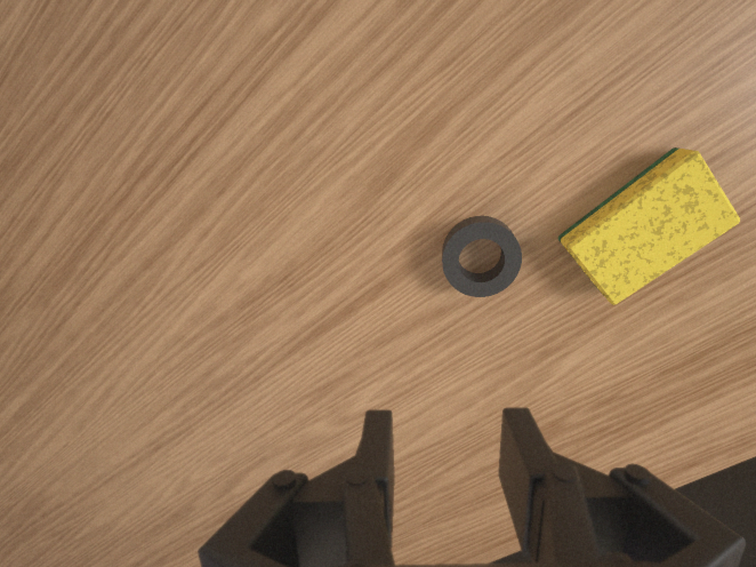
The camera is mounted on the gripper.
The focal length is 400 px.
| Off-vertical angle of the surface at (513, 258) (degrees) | 90 |
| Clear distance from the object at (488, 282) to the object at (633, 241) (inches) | 1 |
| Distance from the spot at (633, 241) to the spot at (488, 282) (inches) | 4 |
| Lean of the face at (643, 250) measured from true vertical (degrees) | 90 |
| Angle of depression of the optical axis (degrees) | 66 |
